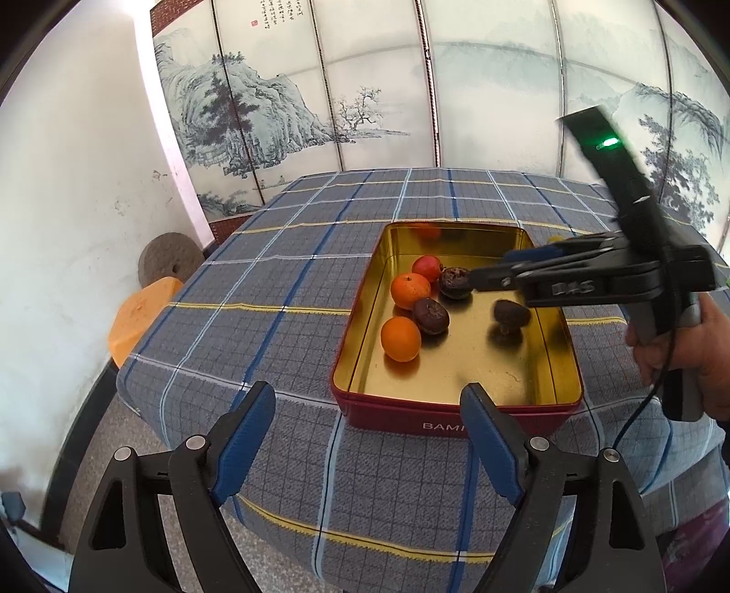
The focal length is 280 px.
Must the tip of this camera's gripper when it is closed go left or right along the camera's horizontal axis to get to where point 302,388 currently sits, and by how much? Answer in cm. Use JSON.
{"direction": "left", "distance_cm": 5.6}

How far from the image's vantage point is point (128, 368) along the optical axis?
0.278 m

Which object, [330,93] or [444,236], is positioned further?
[330,93]

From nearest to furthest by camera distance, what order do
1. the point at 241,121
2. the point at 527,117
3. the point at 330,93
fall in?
the point at 527,117, the point at 330,93, the point at 241,121

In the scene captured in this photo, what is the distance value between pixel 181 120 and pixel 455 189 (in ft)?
5.200

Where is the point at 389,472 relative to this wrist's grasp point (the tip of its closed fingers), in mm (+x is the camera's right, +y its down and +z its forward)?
(17, 81, 43)

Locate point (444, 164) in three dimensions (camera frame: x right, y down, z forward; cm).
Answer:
(29.4, -54.1, 92.8)

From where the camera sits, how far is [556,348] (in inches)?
7.54

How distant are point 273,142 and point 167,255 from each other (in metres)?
0.859

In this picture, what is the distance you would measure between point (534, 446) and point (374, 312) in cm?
22.9

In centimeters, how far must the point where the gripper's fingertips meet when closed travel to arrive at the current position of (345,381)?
8.3

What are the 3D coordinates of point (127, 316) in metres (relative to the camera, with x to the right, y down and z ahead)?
(-0.776, 0.027, 0.666)

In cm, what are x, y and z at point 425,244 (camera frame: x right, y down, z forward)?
(7.5, -8.1, 34.2)

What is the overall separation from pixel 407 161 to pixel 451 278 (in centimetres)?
91.5

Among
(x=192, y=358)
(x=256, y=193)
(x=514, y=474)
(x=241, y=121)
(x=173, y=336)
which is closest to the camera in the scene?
(x=514, y=474)

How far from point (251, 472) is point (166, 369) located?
181 mm

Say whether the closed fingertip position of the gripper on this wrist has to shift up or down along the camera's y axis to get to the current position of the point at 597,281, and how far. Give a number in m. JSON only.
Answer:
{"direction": "up", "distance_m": 0.048}

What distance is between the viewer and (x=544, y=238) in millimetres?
357

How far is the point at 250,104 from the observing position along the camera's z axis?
1.013 meters

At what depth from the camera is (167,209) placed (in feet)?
4.329

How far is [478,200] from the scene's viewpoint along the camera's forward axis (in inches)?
18.77

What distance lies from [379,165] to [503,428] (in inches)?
47.37

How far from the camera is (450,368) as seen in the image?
0.751 feet

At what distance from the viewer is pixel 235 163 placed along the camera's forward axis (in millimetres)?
1265

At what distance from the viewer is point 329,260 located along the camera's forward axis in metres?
0.381

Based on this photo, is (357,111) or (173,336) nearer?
(173,336)

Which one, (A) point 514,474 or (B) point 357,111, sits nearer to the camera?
(A) point 514,474
